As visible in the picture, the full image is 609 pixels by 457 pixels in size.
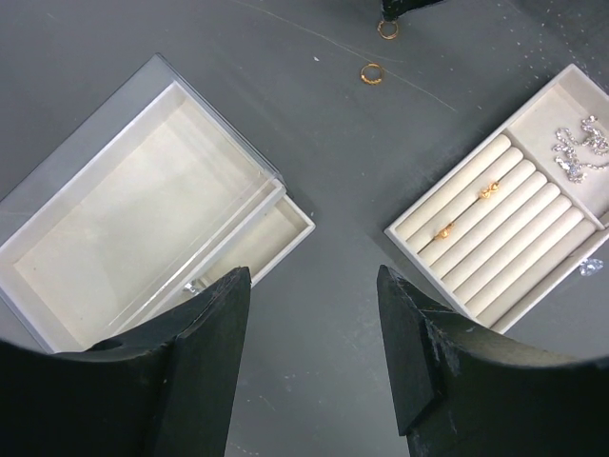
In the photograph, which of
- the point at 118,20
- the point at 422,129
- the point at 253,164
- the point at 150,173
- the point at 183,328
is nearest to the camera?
the point at 183,328

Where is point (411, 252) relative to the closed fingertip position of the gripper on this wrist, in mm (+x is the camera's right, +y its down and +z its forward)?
(90, 2, 182)

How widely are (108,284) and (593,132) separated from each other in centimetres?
46.6

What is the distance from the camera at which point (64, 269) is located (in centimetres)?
32.8

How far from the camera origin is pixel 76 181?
31.2cm

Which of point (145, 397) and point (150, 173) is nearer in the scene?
point (145, 397)

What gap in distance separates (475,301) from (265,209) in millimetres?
204

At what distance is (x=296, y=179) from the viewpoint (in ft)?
1.207

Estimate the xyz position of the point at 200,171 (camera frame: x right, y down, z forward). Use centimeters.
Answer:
(-9.7, -5.1, 33.0)

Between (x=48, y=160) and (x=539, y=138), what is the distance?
426 mm

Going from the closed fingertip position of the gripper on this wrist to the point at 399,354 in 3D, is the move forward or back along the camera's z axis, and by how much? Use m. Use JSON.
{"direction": "back", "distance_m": 0.038}

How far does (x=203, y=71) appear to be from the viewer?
38.5 centimetres

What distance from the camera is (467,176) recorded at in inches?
13.49

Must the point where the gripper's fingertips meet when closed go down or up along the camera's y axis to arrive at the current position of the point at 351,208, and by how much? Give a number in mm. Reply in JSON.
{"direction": "up", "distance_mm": 40}

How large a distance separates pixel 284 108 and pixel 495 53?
0.717 feet

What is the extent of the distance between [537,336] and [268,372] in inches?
9.91

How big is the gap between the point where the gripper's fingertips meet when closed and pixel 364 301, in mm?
216

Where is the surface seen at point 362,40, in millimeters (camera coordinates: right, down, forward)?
(54, -193, 378)

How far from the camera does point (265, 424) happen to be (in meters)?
0.348

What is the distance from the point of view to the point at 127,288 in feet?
1.058

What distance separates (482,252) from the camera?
1.100 feet

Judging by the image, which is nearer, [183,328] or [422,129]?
[183,328]

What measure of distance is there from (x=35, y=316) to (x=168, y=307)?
10.9 cm

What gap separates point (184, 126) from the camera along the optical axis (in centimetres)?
33.4

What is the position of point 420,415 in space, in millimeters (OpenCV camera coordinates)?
(27, 45, 89)

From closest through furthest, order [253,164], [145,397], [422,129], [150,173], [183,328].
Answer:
[145,397] < [183,328] < [253,164] < [150,173] < [422,129]

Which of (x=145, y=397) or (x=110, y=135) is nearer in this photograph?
(x=145, y=397)
